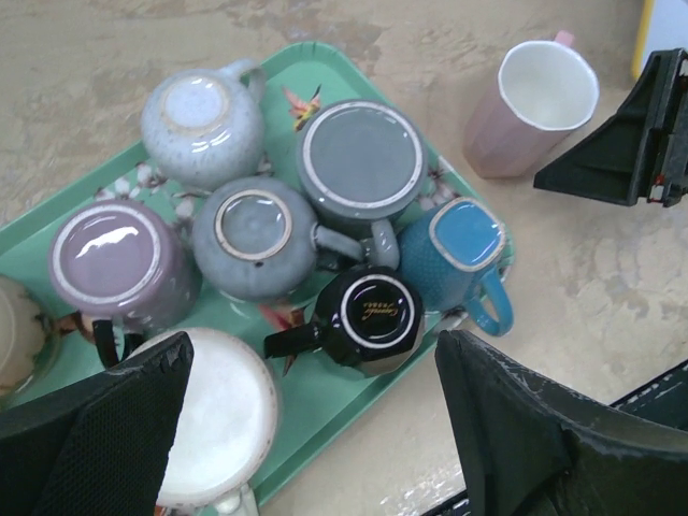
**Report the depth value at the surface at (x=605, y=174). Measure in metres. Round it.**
0.34 m

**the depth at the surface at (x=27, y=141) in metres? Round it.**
0.42 m

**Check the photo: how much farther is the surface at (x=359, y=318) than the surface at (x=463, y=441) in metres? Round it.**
0.16 m

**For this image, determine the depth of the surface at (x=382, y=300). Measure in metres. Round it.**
0.30 m

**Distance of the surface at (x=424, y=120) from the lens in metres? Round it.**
0.47 m

